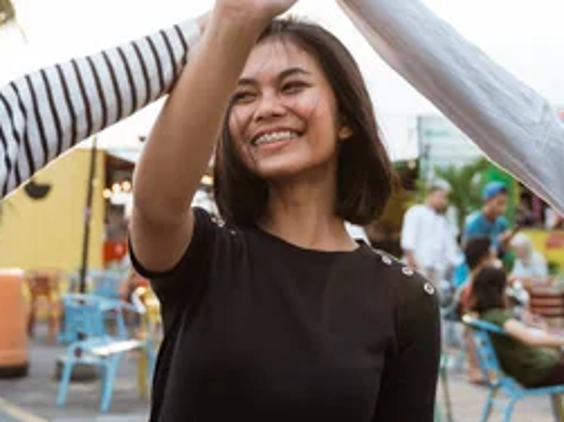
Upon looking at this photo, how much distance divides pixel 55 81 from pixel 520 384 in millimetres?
5880

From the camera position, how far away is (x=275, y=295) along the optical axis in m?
1.78

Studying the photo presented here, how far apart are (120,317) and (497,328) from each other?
4.62m

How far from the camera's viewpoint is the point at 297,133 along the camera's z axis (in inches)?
74.7

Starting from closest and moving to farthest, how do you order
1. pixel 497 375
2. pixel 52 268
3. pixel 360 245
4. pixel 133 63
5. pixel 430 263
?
pixel 133 63 → pixel 360 245 → pixel 497 375 → pixel 430 263 → pixel 52 268

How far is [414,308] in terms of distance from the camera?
188 cm

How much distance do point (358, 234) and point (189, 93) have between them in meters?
1.29

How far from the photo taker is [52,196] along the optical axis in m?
16.9

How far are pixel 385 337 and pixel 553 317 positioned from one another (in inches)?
308

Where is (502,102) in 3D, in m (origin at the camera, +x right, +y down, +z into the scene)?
(0.40, -0.20, 1.85)

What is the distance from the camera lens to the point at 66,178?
17.0 metres

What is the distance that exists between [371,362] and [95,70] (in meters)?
0.75

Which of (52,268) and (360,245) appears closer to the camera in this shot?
(360,245)

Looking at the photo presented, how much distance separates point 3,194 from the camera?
4.04ft

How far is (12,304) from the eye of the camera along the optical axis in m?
10.2

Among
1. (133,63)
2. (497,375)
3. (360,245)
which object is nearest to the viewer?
(133,63)

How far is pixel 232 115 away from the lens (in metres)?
1.93

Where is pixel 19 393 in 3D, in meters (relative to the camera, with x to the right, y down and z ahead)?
(-2.38, 1.65, 9.31)

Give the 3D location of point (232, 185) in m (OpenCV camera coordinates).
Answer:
(-0.10, -0.05, 1.96)

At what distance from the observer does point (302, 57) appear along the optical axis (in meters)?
1.93

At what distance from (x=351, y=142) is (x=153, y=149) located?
0.68 m

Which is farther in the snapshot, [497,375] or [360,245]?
[497,375]
